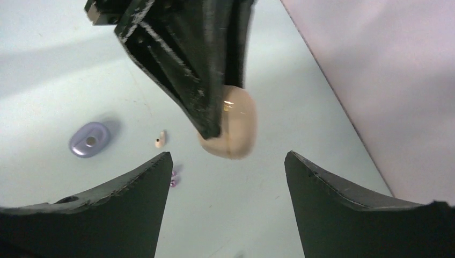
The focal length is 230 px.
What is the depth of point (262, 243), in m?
0.405
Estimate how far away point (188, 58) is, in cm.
13.8
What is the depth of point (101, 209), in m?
0.067
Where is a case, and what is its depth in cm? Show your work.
Location: (239, 126)
Edges: (216, 155), (250, 97)
Apparent size = sqrt((250 - 216)^2 + (155 - 97)^2) = 67 px
Real size: about 4.8 cm
Depth = focal length * real size / apparent size = 230 * 4.8 / 67 = 16.5 cm
